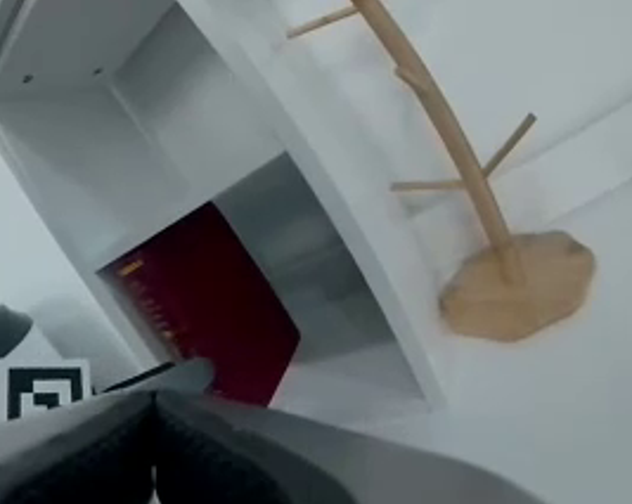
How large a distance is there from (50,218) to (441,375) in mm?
409

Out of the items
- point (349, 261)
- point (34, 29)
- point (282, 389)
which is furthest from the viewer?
point (349, 261)

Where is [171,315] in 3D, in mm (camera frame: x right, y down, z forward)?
(-131, 63, 318)

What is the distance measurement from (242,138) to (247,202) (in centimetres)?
9.5

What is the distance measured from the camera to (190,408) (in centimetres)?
9.2

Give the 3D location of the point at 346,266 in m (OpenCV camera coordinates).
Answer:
(0.043, 0.020, 0.523)

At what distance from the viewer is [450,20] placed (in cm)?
38.1

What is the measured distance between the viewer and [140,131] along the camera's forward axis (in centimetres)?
47.9

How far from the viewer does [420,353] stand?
28.6cm

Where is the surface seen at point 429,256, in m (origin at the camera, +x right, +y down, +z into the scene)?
(0.141, 0.007, 0.477)

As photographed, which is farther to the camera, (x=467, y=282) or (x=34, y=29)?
(x=467, y=282)

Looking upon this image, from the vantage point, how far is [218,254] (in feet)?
1.33

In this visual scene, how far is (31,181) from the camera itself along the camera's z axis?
0.29m

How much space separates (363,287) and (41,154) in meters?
0.45

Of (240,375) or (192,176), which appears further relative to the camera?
(192,176)

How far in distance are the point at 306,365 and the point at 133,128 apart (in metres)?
0.41

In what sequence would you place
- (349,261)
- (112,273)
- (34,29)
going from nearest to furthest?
(34,29), (112,273), (349,261)

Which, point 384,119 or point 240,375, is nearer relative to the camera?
point 240,375

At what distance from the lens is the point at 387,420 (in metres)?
0.32

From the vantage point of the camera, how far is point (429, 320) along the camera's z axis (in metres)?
0.34

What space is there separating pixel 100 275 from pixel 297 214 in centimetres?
28.1

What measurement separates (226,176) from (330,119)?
120 mm

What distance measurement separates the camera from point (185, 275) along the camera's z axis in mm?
343
